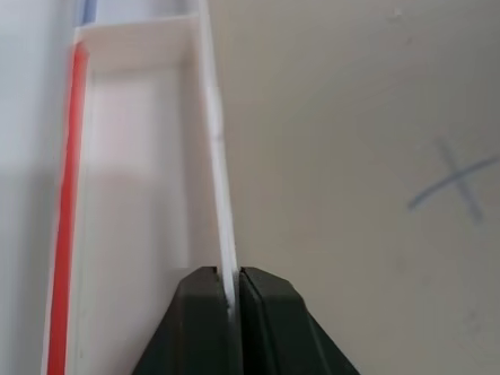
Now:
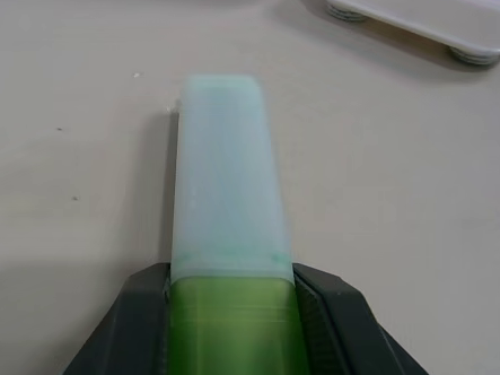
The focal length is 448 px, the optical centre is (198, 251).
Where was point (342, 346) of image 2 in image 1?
on the gripper
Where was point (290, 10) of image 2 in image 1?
out of view
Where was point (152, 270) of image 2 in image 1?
on the gripper
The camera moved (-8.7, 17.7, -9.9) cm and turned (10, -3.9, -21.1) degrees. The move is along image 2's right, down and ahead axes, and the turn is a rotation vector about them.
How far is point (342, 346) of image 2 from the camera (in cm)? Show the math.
In image 1: it moves with the camera, so can't triangulate
Estimated depth ≈ 6.7 cm
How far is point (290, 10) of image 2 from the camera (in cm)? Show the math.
In image 1: out of view, so can't triangulate
Estimated depth ≈ 18.5 cm
